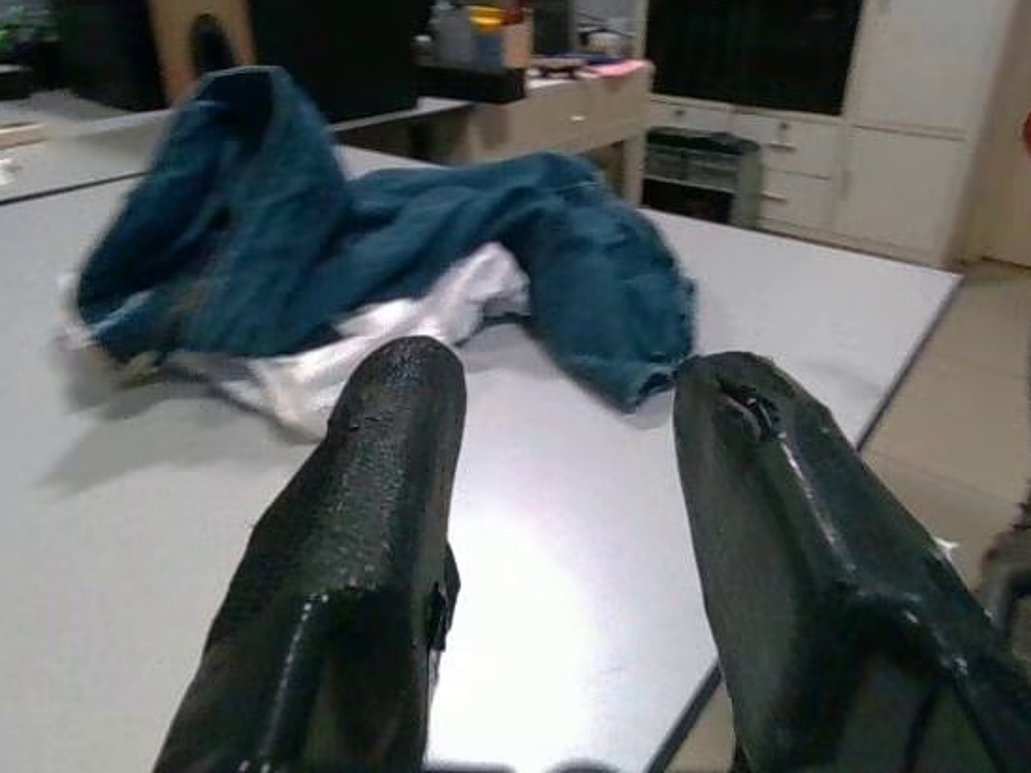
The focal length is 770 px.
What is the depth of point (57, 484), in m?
0.325
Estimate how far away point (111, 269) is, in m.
0.361
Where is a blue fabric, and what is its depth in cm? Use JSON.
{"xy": [243, 245], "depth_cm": 35.3}
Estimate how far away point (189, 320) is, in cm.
34.8
